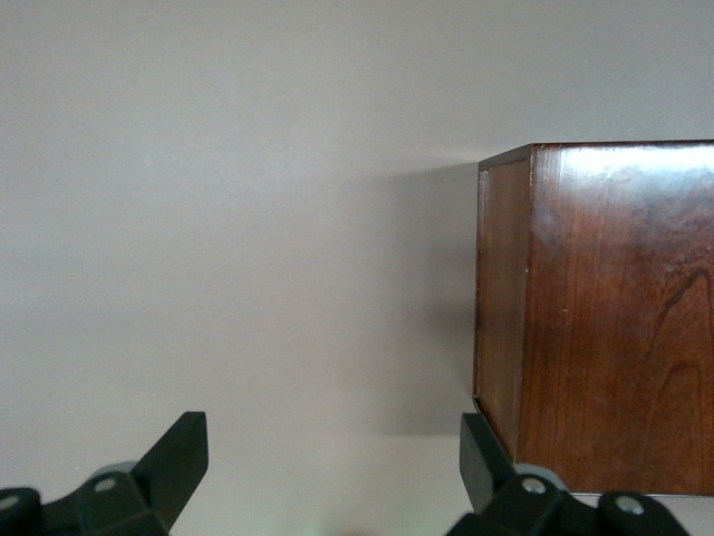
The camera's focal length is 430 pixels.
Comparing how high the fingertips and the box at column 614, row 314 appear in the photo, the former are lower.
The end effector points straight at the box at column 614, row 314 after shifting 24.7 cm to the right and 0.3 cm up.
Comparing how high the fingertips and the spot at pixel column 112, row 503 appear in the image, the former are higher.
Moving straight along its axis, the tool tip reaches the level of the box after 23.8 cm.
